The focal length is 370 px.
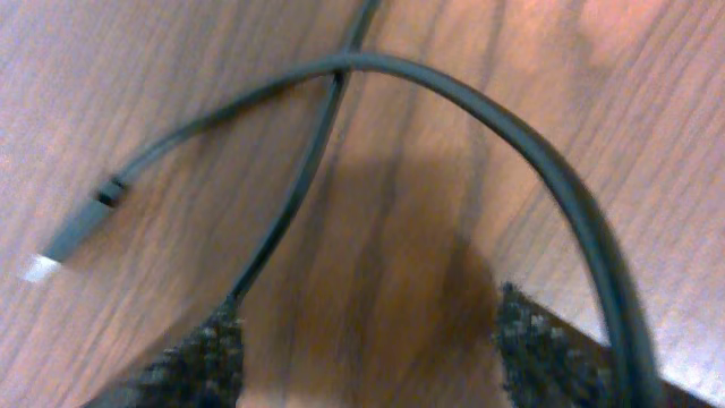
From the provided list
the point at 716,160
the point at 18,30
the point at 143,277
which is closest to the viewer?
the point at 716,160

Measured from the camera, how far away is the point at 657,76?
0.336ft

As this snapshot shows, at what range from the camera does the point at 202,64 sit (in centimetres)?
13.2

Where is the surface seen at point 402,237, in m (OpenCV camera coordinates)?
(0.013, 0.011, 0.111)

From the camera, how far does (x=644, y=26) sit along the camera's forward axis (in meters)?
0.104

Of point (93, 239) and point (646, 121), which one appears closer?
point (646, 121)

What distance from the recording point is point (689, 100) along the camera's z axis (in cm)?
10.1

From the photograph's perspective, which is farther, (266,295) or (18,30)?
(18,30)

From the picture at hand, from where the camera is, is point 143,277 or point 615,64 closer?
point 615,64

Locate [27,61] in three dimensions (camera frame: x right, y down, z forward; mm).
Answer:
(-135, -57, 148)

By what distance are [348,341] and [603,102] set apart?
10.2cm

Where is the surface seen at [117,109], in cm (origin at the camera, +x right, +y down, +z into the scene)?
(-9.1, -3.5, 13.7)

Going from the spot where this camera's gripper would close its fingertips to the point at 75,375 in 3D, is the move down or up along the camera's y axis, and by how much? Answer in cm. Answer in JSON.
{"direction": "down", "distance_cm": 2.6}

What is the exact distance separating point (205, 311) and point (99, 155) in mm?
72

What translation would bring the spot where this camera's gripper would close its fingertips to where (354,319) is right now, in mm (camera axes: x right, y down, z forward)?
(-1, 0, 16)

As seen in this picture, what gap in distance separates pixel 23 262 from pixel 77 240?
0.087 ft

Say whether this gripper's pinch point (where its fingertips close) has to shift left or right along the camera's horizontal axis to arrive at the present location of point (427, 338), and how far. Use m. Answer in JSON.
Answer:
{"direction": "right", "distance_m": 0.020}

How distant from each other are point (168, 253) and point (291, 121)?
62 millimetres

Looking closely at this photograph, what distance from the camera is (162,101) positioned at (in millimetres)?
133

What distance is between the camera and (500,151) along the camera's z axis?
0.108m

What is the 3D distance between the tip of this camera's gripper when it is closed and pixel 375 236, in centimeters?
3.1

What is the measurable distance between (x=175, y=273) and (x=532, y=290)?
0.373 feet

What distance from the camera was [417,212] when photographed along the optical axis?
111 mm

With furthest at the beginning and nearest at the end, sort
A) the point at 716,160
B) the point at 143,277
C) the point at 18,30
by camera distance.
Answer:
the point at 18,30 > the point at 143,277 > the point at 716,160

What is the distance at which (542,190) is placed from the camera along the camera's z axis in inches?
4.13

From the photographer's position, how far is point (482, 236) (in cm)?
10.7

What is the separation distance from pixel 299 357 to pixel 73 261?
3.65 inches
